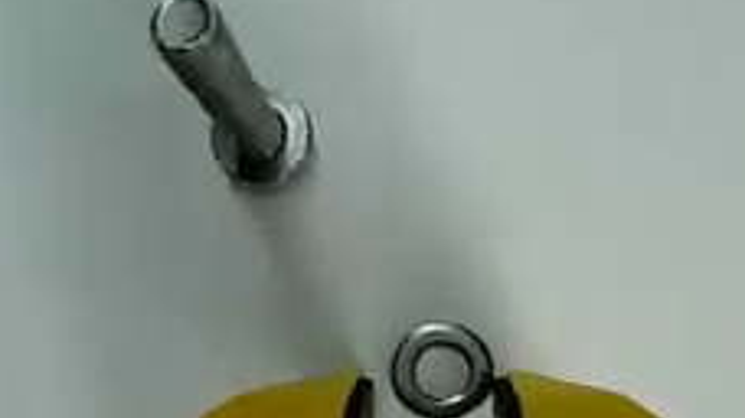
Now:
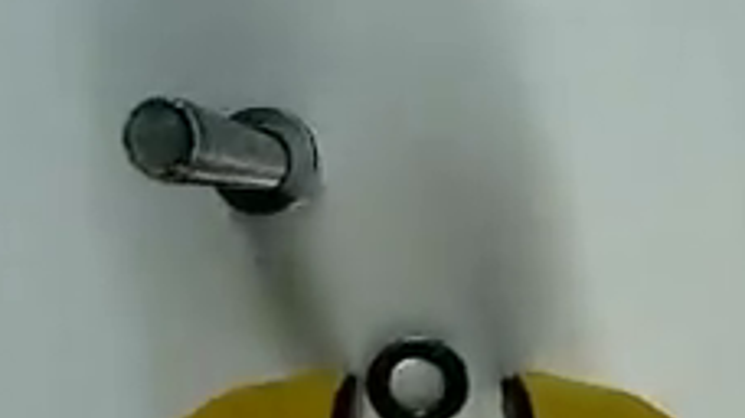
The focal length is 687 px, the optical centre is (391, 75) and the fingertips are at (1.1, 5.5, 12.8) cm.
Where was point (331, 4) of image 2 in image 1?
[299, 14]
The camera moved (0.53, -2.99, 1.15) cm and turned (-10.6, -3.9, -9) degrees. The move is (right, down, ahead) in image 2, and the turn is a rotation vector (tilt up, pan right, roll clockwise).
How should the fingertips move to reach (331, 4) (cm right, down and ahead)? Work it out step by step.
Match in image 1: (299, 14)
Lens distortion: small
With the camera's turn undone = (299, 14) rotated by (10.6, 3.9, 9) degrees = (365, -127)
Shift in y = -127 - 4 = -131 px
Pixels from centre = -127 - 75 = -202 px
Depth = (focal length · move down - pixels from centre · move ahead) / shift = (687 · (-2.99) - (-202) · 1.15) / (-131) = (-2054.13 - (-232.3)) / (-131) = -1821.83 / (-131) = 13.9 cm
Right of the camera = (x - centre x) · depth / focal length = (331 - 391) · 13.9 / 687 = -1.2 cm
Down from the camera = (y - centre y) · depth / focal length = (4 - 75) · 13.9 / 687 = -1.4 cm
Offset = (right, down, depth) - fingertips = (-1.2, -1.4, 13.9) - (1.1, 5.5, 12.8) = (-2.3, -6.9, 1.1) cm
Would the fingertips close on that exact spot? no
